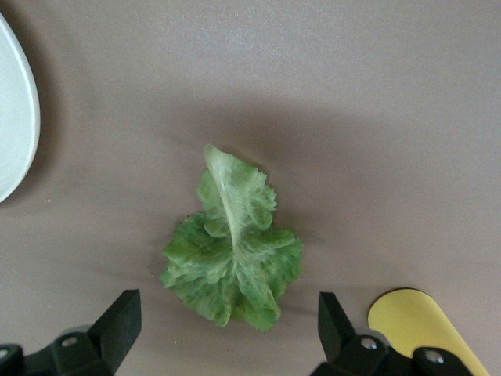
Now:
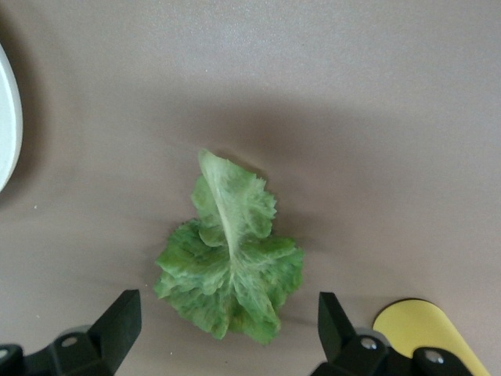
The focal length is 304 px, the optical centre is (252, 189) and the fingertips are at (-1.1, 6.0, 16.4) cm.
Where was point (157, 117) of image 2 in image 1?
[165, 115]
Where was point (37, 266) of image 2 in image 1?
[48, 259]
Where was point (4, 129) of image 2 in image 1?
[23, 127]
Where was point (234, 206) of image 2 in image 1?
[237, 199]
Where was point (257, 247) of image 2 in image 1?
[258, 238]
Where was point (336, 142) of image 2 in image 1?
[332, 139]
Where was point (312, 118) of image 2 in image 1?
[310, 117]
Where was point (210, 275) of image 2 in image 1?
[214, 264]
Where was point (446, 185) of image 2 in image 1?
[436, 180]
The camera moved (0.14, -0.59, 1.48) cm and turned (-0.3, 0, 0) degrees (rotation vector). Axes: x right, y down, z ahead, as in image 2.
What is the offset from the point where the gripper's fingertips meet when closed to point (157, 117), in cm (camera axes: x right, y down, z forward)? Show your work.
In image 1: (165, 115)
Lens distortion: small
Without the rotation = (165, 115) rotated by (0.3, 0, 0) degrees = (165, 113)
Shift in x = 165 - 157 = 8 px, too small to triangulate
Depth by eye ~ 21.4 cm
Right of the camera = (x - centre x) * depth / focal length = (157 - 252) * 21.4 / 304 = -6.7 cm
Down from the camera = (y - centre y) * depth / focal length = (117 - 189) * 21.4 / 304 = -5.1 cm
Offset = (right, down, depth) - fingertips = (-6.7, -5.1, 21.4) - (-1.1, 6.0, 16.4) = (-5.6, -11.1, 5.0) cm
Between the fingers? no
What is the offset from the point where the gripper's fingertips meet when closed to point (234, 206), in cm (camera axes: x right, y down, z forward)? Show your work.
In image 1: (237, 199)
Lens distortion: small
Without the rotation = (237, 199) rotated by (0.3, 0, 0) degrees = (237, 197)
Shift in y = 197 - 206 = -9 px, too small to triangulate
Depth by eye ~ 20.5 cm
Right of the camera = (x - centre x) * depth / focal length = (234 - 252) * 20.5 / 304 = -1.2 cm
Down from the camera = (y - centre y) * depth / focal length = (206 - 189) * 20.5 / 304 = 1.1 cm
Offset = (right, down, depth) - fingertips = (-1.2, 1.1, 20.5) - (-1.1, 6.0, 16.4) = (-0.1, -4.9, 4.1) cm
Between the fingers? no
